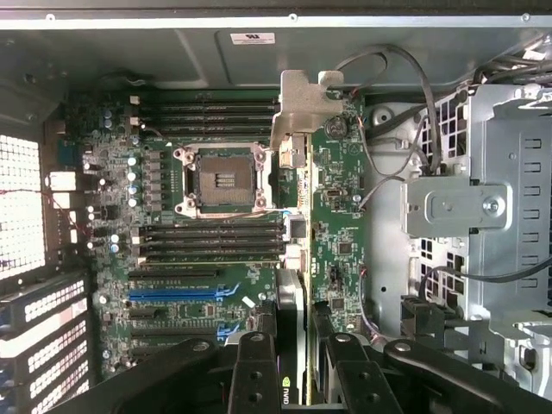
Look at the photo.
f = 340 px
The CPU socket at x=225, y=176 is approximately 3.4 inches in width.
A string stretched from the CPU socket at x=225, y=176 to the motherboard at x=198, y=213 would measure 1.8 inches.
